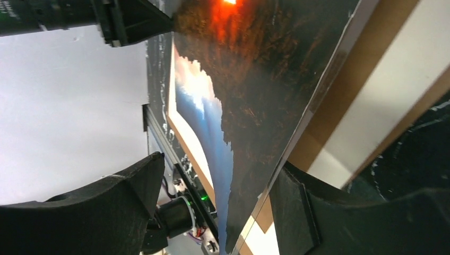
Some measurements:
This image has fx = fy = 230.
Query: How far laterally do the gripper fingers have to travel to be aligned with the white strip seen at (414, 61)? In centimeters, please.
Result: right 9.7 cm
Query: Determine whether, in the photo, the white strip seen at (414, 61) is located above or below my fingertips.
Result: above
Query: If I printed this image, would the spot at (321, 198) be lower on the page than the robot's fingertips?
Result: yes
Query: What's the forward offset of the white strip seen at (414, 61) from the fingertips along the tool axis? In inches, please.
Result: approximately 0.4 in
